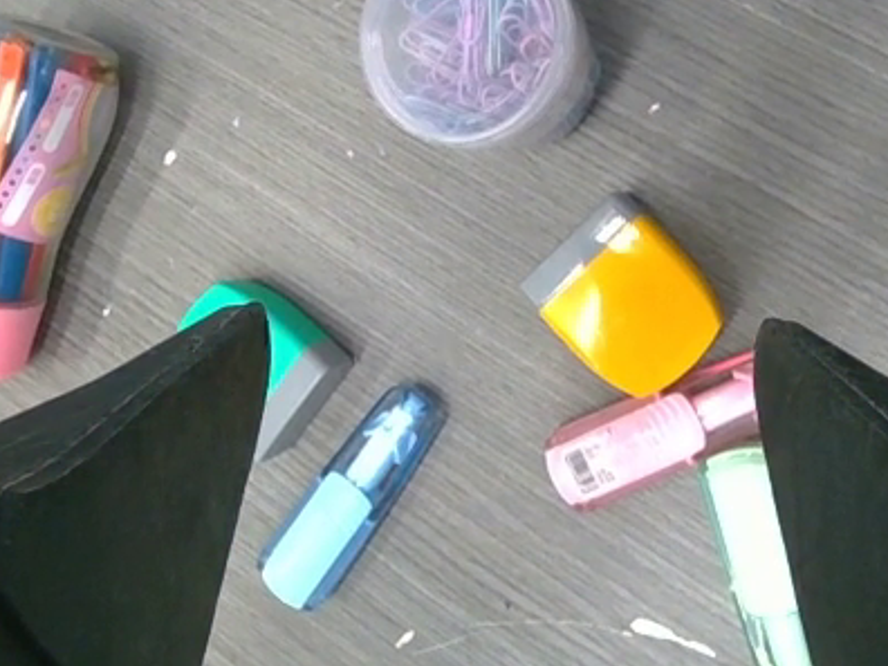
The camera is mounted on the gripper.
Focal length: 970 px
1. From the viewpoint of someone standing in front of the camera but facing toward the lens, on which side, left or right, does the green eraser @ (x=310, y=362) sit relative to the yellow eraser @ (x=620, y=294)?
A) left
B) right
B
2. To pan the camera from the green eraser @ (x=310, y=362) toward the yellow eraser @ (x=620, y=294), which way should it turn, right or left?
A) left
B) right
B
